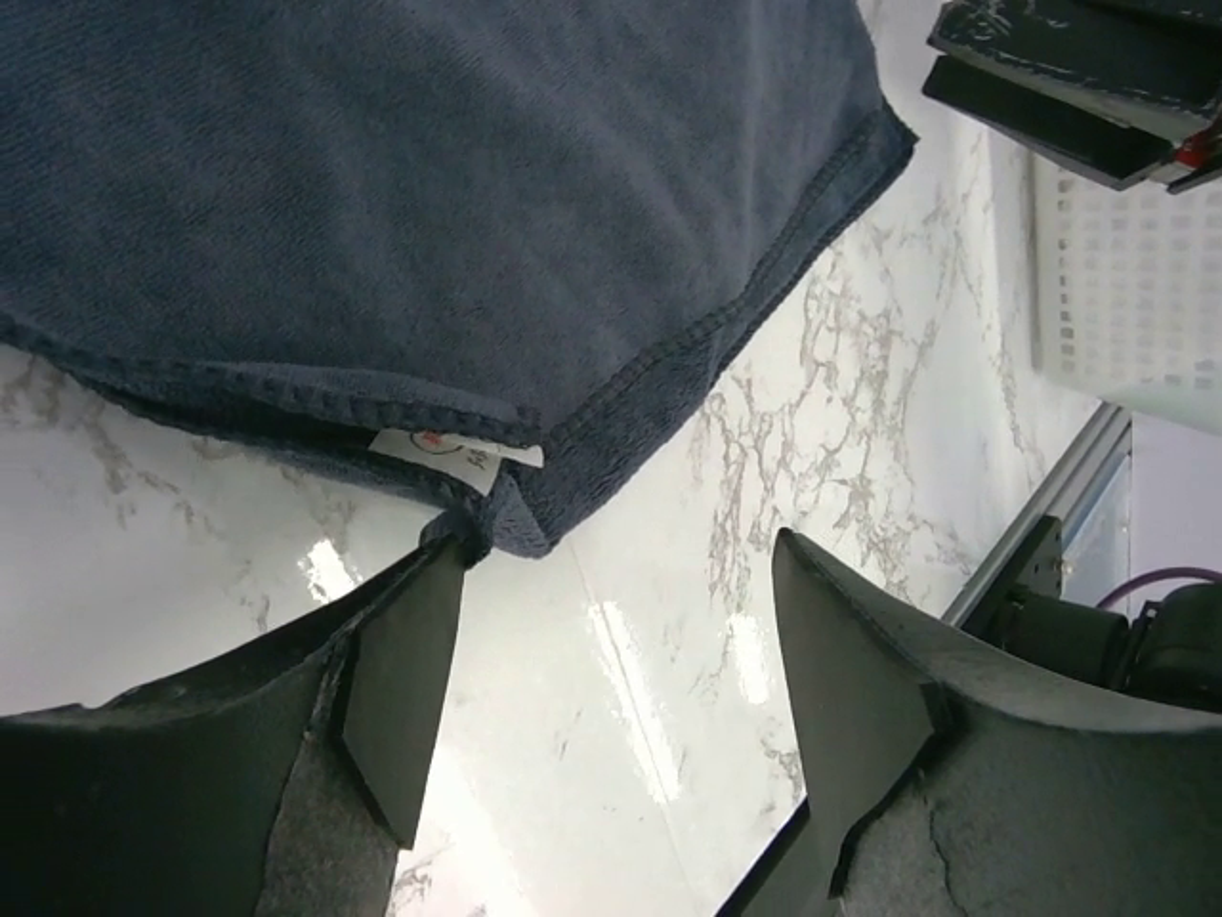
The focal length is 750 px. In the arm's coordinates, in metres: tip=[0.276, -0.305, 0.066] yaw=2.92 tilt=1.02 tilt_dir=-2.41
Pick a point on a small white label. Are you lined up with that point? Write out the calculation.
Small white label: pixel (430, 449)
Spot straight below the gripper: (496, 525)
Error right in the picture ≈ -0.020 m
Error up in the picture ≈ 0.020 m
Picture right, in the arm's axes = (cos(yaw), sin(yaw)) = (cos(2.92), sin(2.92)) = (-0.976, 0.220)
Picture up, in the arm's axes = (-sin(yaw), cos(yaw)) = (-0.220, -0.976)
Move = error right × picture right + error up × picture up = -0.020 × (-0.976, 0.220) + 0.020 × (-0.220, -0.976) = (0.015, -0.024) m
Target = tip + move = (0.276, -0.305) + (0.015, -0.024) = (0.291, -0.329) m
Distance to move = √(0.015² + (-0.024)²) = 0.028 m
Lined up (within 0.02 m)? 0.028 ≥ 0.02, so no
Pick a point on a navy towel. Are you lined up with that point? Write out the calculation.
Navy towel: pixel (308, 228)
Spot straight below the gripper: (496, 525)
Error right in the picture ≈ -0.039 m
Error up in the picture ≈ 0.066 m
Picture right, in the arm's axes = (cos(yaw), sin(yaw)) = (cos(2.92), sin(2.92)) = (-0.976, 0.220)
Picture up, in the arm's axes = (-sin(yaw), cos(yaw)) = (-0.220, -0.976)
Move = error right × picture right + error up × picture up = -0.039 × (-0.976, 0.220) + 0.066 × (-0.220, -0.976) = (0.024, -0.073) m
Target = tip + move = (0.276, -0.305) + (0.024, -0.073) = (0.300, -0.378) m
Distance to move = √(0.024² + (-0.073)²) = 0.077 m
Lined up (within 0.02 m)? 0.077 ≥ 0.02, so no
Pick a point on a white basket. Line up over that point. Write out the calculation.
White basket: pixel (1131, 258)
Spot straight below the gripper: (496, 525)
Error right in the picture ≈ 0.369 m
Error up in the picture ≈ 0.096 m
Picture right, in the arm's axes = (cos(yaw), sin(yaw)) = (cos(2.92), sin(2.92)) = (-0.976, 0.220)
Picture up, in the arm's axes = (-sin(yaw), cos(yaw)) = (-0.220, -0.976)
Move = error right × picture right + error up × picture up = 0.369 × (-0.976, 0.220) + 0.096 × (-0.220, -0.976) = (-0.381, -0.013) m
Target = tip + move = (0.276, -0.305) + (-0.381, -0.013) = (-0.105, -0.318) m
Distance to move = √((-0.381)² + (-0.013)²) = 0.381 m
Lined up already (within 0.02 m)? 0.381 ≥ 0.02, so no
